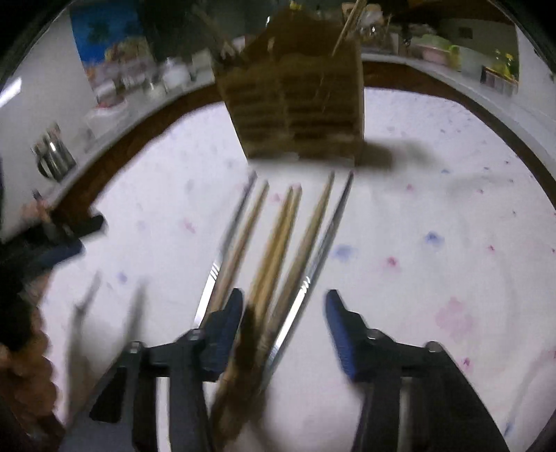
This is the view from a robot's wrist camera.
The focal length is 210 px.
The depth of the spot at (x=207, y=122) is 42.8 cm.
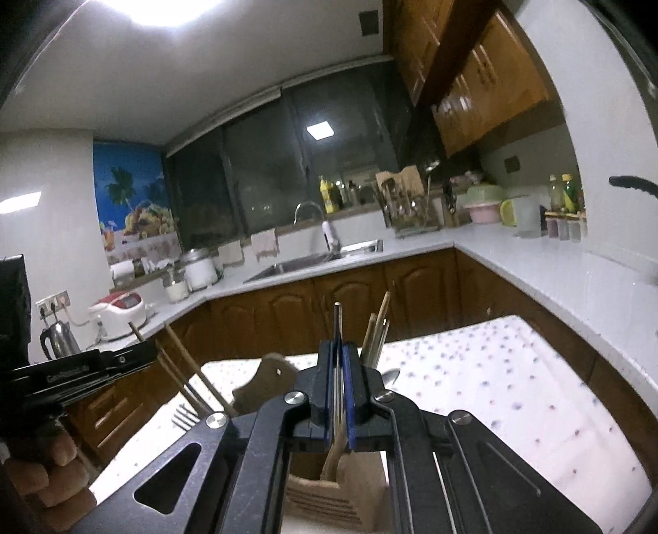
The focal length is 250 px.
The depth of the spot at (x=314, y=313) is 132.2 cm.
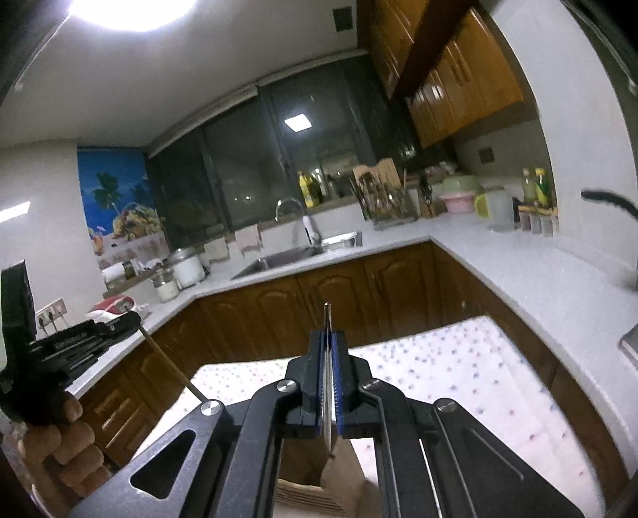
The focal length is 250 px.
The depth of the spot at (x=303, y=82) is 155.9 cm.
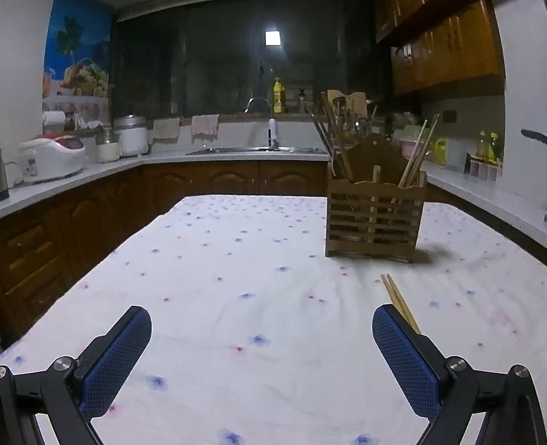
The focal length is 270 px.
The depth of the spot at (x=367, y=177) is 41.0 cm.
